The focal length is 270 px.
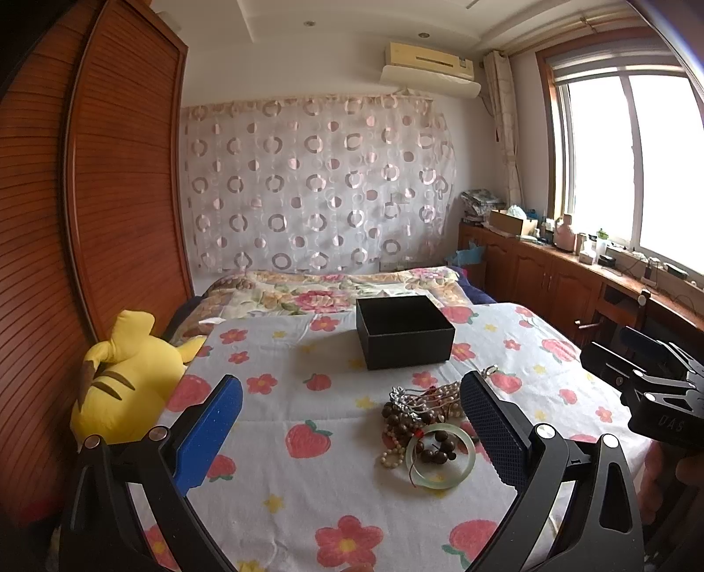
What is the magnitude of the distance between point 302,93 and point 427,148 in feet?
3.751

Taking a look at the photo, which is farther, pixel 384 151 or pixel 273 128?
pixel 384 151

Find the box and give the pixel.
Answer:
[404,331]

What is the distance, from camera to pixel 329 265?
2285mm

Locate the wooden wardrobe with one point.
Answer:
(88, 220)

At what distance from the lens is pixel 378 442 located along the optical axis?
0.843ft

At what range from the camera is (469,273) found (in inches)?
76.65

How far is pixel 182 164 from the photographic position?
68.03 inches

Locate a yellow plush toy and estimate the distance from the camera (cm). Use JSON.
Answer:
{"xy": [128, 379], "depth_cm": 44.2}

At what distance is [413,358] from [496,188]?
242.1 centimetres

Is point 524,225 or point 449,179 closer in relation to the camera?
point 524,225

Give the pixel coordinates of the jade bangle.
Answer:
[441, 461]

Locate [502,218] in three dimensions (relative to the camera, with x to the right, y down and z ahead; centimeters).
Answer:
(113.0, -60.8, 173.7)

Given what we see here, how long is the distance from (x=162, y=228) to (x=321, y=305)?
2.703 ft

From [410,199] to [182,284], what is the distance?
1.830 metres

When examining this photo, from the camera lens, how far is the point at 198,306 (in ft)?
3.656

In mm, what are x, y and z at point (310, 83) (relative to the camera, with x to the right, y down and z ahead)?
(-332, -1758, 1670)

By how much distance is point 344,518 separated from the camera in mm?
175

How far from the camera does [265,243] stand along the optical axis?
212.2 cm

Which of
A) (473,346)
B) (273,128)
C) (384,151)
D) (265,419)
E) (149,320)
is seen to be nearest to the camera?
(265,419)

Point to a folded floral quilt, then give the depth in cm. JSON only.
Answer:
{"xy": [330, 291], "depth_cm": 138.4}

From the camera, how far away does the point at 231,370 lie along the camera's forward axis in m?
0.368
